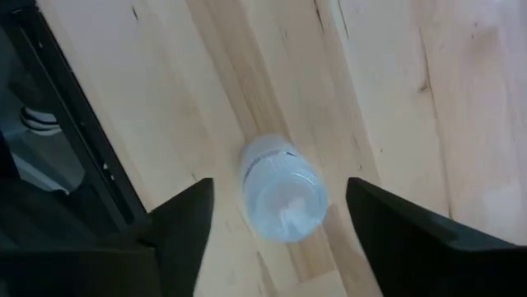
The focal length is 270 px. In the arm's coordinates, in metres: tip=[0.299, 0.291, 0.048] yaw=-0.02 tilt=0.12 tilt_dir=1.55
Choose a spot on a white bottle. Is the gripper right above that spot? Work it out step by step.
White bottle: pixel (284, 189)
Going straight down, the gripper lands at: (287, 194)
Error right in the picture: about -0.001 m
Error up in the picture: about 0.002 m
Picture right, in the arm's axes = (cos(yaw), sin(yaw)) = (cos(-0.02), sin(-0.02)) = (1.000, -0.020)
Picture up, in the arm's axes = (-sin(yaw), cos(yaw)) = (0.020, 1.000)
Move = error right * picture right + error up * picture up = -0.001 * (1.000, -0.020) + 0.002 * (0.020, 1.000) = (-0.001, 0.002) m
Target = tip + move = (0.299, 0.291) + (-0.001, 0.002) = (0.298, 0.293) m
Distance to move = sqrt((-0.001)^2 + 0.002^2) = 0.002 m
Lined up (within 0.02 m)? 0.002 < 0.02, so yes
